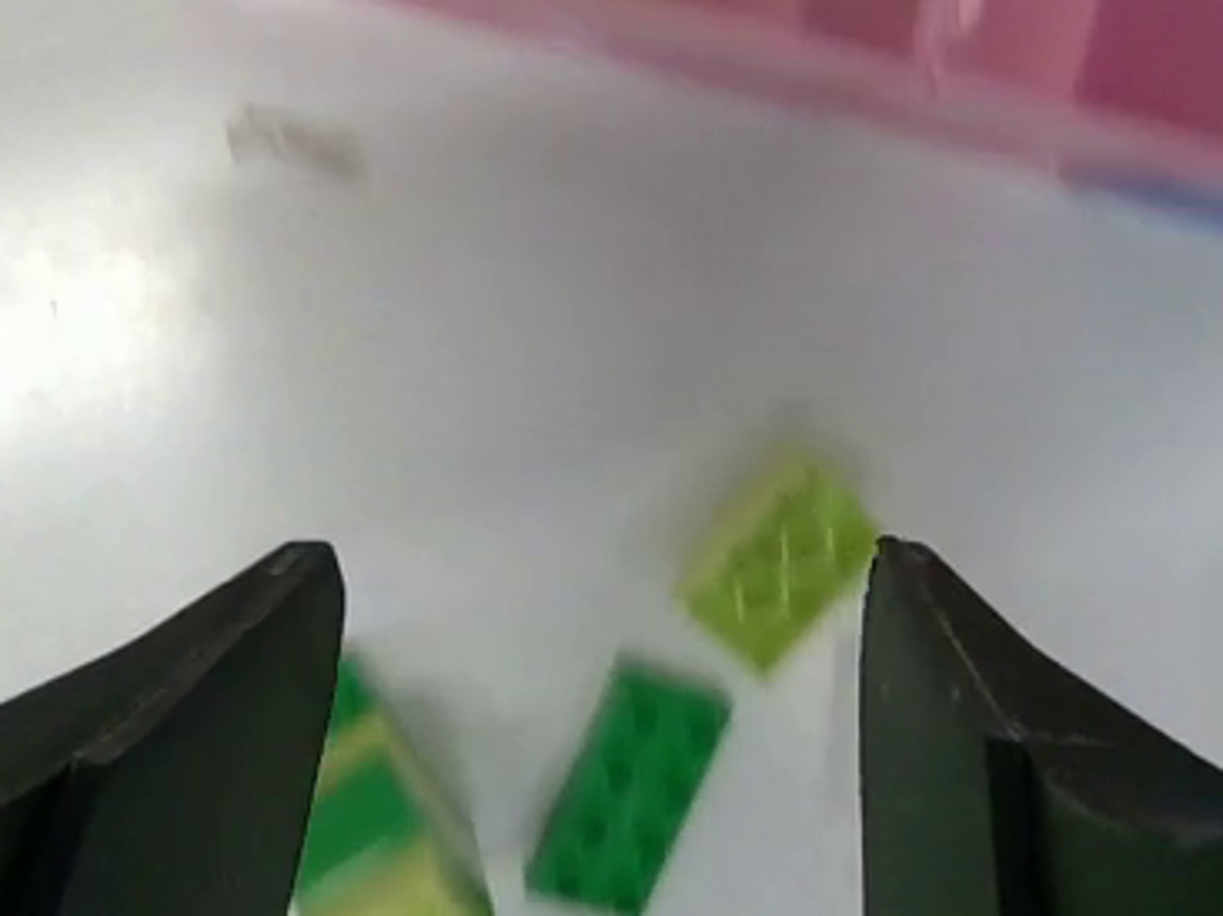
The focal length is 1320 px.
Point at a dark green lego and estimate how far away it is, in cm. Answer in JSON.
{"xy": [653, 740], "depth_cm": 32.8}
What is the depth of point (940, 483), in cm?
34.1
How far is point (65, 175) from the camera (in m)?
0.284
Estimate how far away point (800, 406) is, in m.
0.329
